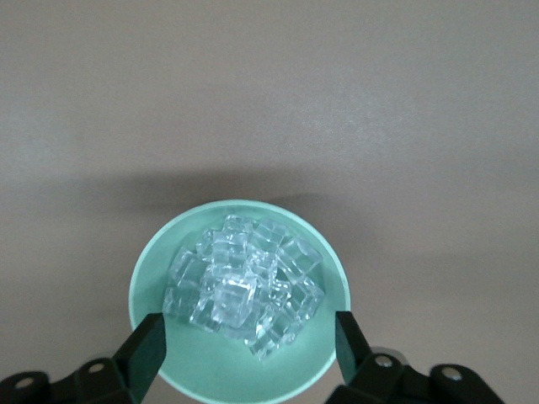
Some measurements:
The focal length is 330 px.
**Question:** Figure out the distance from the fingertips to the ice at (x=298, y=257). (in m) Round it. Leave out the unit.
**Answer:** 0.06

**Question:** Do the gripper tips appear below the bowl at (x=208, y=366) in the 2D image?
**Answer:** no

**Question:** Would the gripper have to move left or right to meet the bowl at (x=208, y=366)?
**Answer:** left

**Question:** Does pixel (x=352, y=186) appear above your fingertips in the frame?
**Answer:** yes

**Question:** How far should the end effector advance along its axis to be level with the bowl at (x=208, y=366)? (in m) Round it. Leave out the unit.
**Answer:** 0.05

